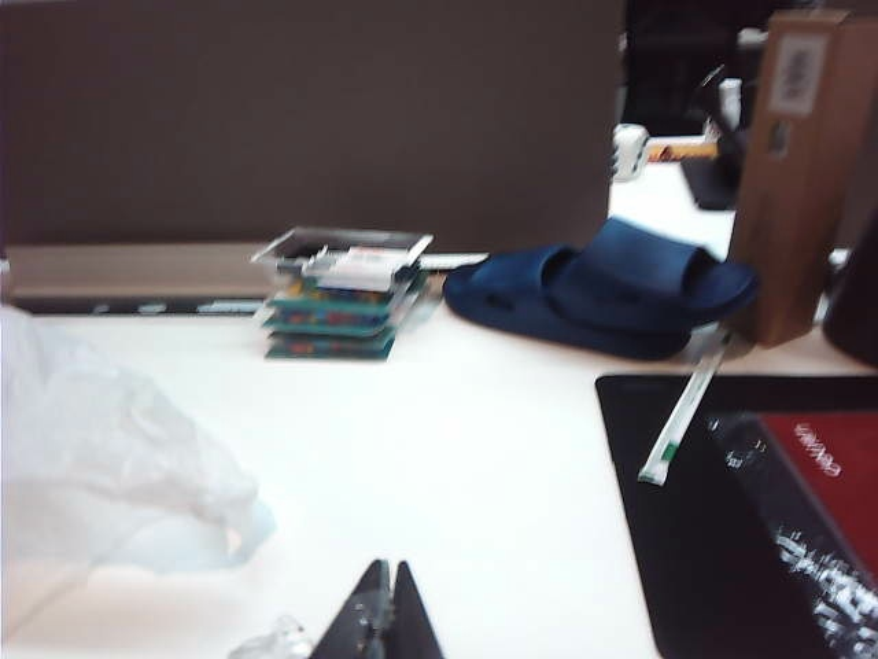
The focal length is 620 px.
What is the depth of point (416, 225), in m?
0.79
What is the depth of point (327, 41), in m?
0.69
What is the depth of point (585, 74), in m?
0.69
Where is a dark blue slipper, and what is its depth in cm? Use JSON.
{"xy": [635, 280], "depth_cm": 56.9}
